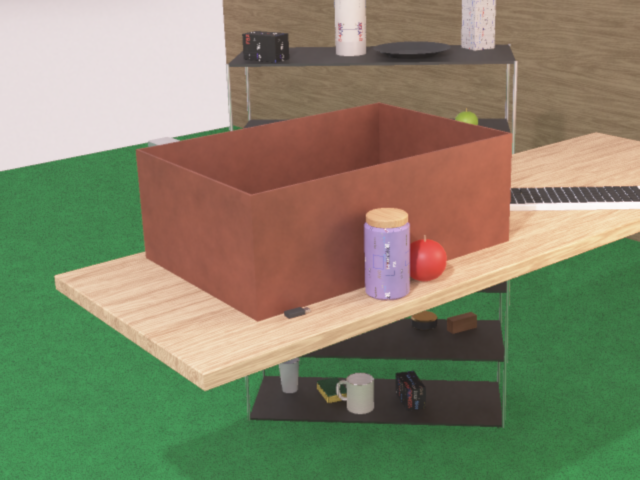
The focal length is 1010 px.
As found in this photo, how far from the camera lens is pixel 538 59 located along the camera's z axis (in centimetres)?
483.7

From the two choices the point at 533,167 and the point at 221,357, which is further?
the point at 533,167

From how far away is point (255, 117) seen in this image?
6836mm

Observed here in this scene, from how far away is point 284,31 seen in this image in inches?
250.30

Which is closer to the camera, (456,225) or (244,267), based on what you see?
(244,267)

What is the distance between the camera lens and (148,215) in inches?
76.47

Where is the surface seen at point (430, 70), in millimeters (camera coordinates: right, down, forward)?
(591, -907, 5424)

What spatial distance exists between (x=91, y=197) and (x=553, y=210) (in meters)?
3.782

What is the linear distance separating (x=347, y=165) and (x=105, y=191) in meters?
3.629

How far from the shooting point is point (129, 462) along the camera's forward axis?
9.819ft

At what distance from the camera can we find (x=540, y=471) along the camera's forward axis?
2.881m

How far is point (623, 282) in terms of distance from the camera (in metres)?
4.176

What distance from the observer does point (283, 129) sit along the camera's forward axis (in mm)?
2111

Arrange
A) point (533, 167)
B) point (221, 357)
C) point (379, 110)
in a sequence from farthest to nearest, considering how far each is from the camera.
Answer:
1. point (533, 167)
2. point (379, 110)
3. point (221, 357)

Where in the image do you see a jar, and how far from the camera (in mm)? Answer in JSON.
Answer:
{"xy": [387, 254], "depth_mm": 1724}

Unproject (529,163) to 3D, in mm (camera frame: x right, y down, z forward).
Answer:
(528, -193, 2557)

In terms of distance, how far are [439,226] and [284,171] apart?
0.404m

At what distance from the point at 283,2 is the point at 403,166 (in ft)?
15.441
